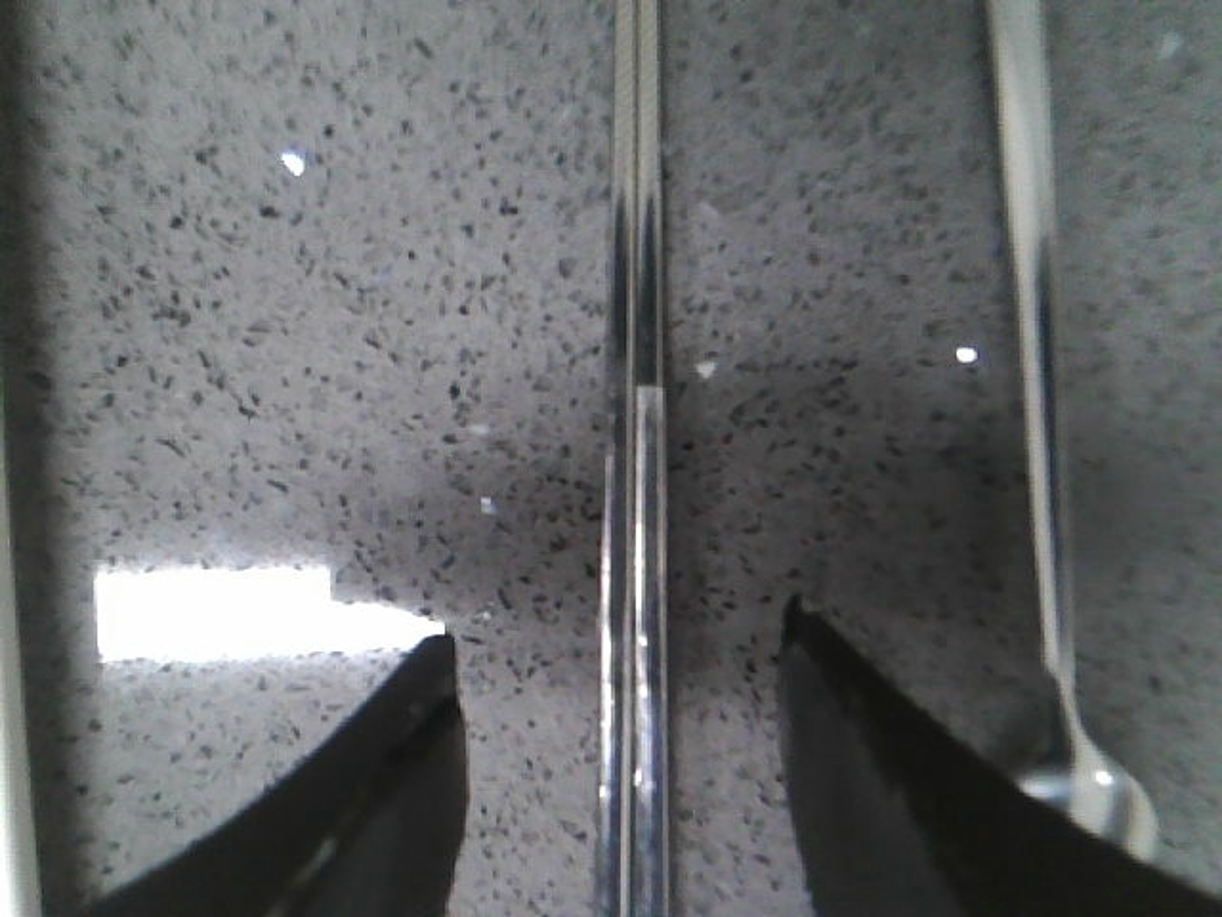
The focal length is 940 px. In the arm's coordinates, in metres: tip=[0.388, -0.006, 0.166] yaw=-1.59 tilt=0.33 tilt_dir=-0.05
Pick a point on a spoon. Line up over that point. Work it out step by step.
Spoon: pixel (1075, 778)
Where the gripper would land: (623, 607)
Offset right in the picture ≈ 0.081 m
Offset up in the picture ≈ -0.033 m
Picture right, in the arm's axes = (cos(yaw), sin(yaw)) = (cos(-1.59), sin(-1.59)) = (-0.019, -1.000)
Picture up, in the arm's axes = (-sin(yaw), cos(yaw)) = (1.000, -0.019)
Move = offset right × picture right + offset up × picture up = 0.081 × (-0.019, -1.000) + (-0.033) × (1.000, -0.019) = (-0.035, -0.080) m
New position = tip + move = (0.388, -0.006) + (-0.035, -0.080) = (0.353, -0.086) m
Distance to move = √((-0.035)² + (-0.080)²) = 0.087 m
Lined up already (within 0.02 m)? 0.087 ≥ 0.02, so no
